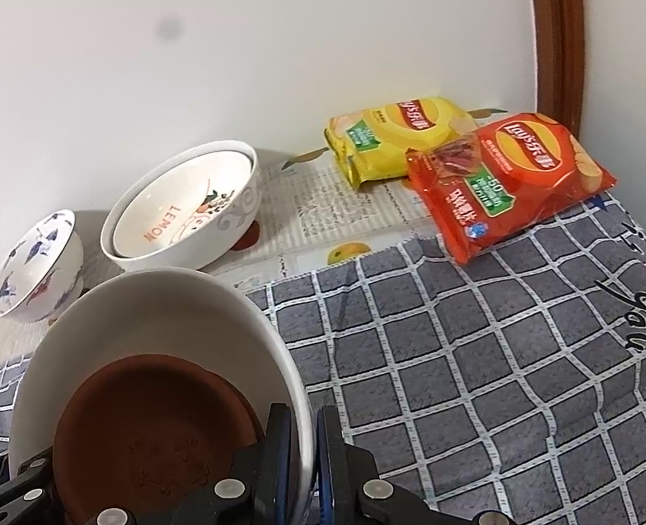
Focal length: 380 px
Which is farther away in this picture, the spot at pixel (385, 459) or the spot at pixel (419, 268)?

the spot at pixel (419, 268)

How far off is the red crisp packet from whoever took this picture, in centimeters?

roughly 28.6 centimetres

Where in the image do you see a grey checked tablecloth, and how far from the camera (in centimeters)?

(510, 362), 23.7 centimetres

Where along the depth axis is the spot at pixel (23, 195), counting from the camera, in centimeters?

roughly 42.0 centimetres

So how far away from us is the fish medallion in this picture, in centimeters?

not found

